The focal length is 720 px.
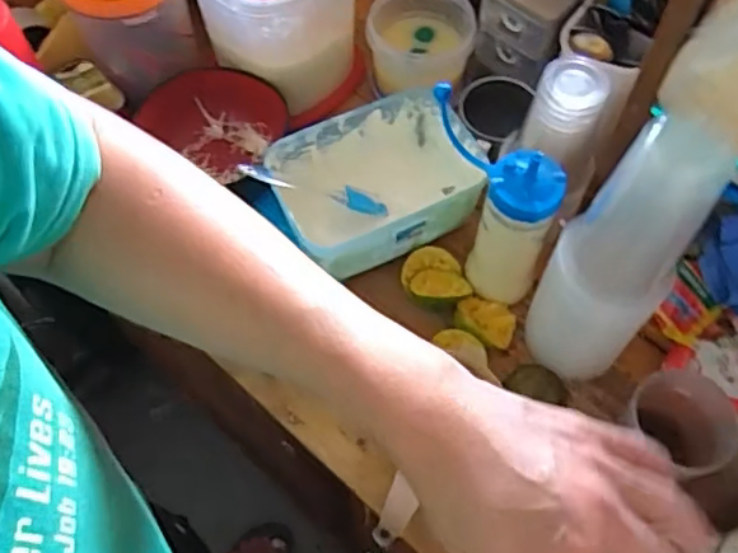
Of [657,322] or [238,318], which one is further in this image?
[657,322]

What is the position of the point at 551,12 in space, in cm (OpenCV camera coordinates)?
(18.4, -26.8, 71.0)

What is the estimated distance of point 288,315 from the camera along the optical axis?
1.153ft

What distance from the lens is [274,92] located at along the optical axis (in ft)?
2.534

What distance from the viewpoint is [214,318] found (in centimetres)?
37.2

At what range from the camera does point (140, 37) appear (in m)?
0.788

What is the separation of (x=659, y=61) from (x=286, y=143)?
37.0 cm

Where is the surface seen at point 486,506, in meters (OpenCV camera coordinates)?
(0.052, 0.102, 0.325)

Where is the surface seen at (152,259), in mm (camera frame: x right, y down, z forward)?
(-112, -9, 369)

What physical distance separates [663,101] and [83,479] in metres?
0.417

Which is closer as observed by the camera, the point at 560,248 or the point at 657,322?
the point at 560,248

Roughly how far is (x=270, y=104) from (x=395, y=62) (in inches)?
5.80

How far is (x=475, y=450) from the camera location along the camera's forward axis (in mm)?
334

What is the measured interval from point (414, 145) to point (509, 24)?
0.164m

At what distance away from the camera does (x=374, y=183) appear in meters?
0.808

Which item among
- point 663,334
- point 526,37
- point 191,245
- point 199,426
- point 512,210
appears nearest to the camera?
point 191,245

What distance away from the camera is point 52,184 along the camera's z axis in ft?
1.114

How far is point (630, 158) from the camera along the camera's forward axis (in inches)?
18.85

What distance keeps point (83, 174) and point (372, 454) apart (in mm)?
395

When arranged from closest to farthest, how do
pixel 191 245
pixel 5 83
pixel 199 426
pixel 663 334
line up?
pixel 5 83 → pixel 191 245 → pixel 663 334 → pixel 199 426

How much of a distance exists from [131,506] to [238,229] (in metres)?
0.161

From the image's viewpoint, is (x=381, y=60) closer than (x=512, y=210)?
No

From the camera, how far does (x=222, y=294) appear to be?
0.360 metres
